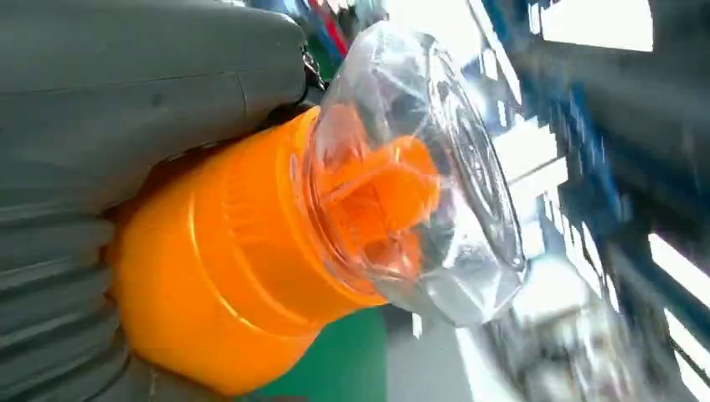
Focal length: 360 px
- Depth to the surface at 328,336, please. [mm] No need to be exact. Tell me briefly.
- It's about 727 mm away.
